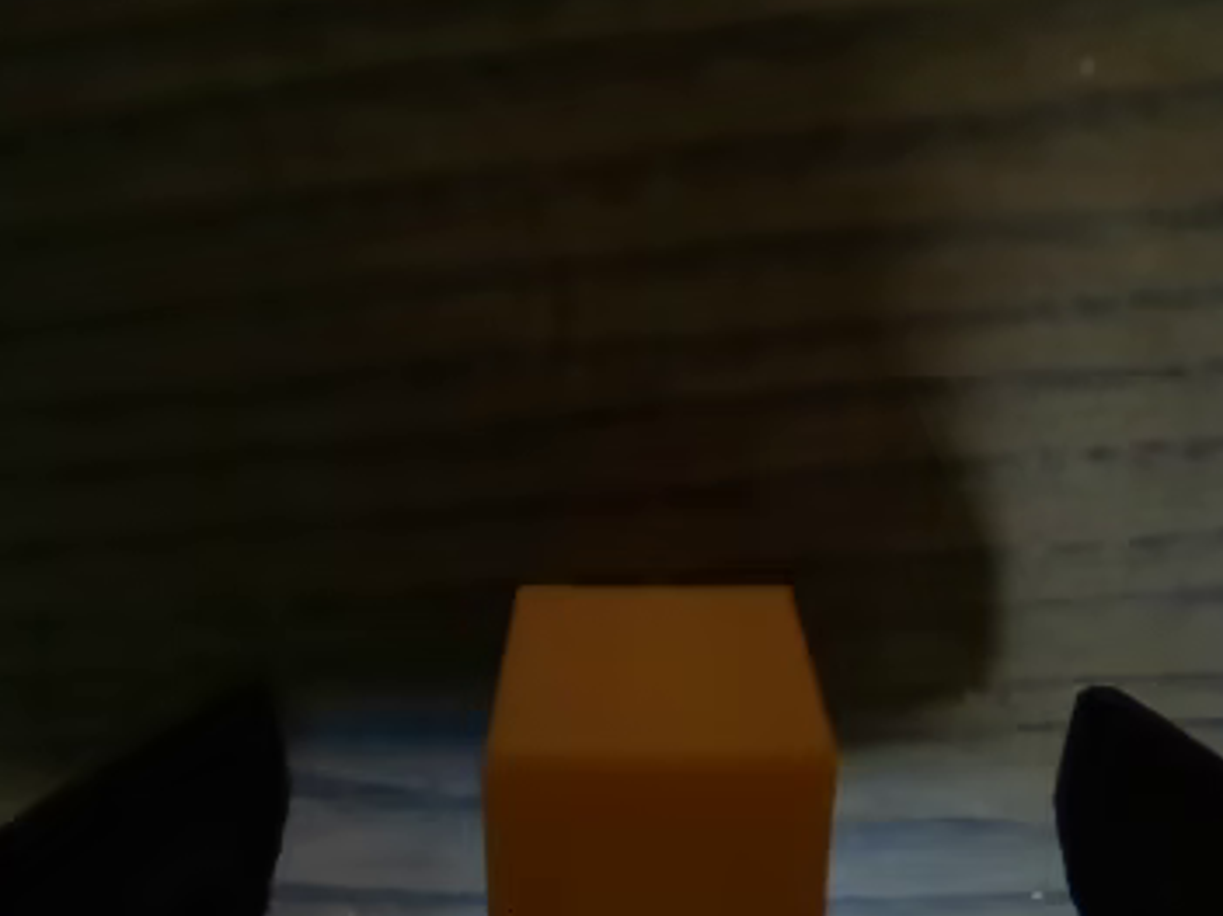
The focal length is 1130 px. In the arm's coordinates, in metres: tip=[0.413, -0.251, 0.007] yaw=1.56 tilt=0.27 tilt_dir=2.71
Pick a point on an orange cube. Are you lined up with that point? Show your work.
Orange cube: pixel (656, 747)
Where the gripper would land: (661, 755)
Offset right in the picture ≈ -0.001 m
Offset up in the picture ≈ 0.008 m
Picture right, in the arm's axes = (cos(yaw), sin(yaw)) = (cos(1.56), sin(1.56)) = (0.011, 1.000)
Picture up, in the arm's axes = (-sin(yaw), cos(yaw)) = (-1.000, 0.011)
Move = offset right · picture right + offset up · picture up = -0.001 · (0.011, 1.000) + 0.008 · (-1.000, 0.011) = (-0.008, -0.001) m
Target = tip + move = (0.413, -0.251) + (-0.008, -0.001) = (0.405, -0.252) m
Distance to move = √((-0.008)² + (-0.001)²) = 0.008 m
Lined up (within 0.02 m)? 0.008 < 0.02, so yes
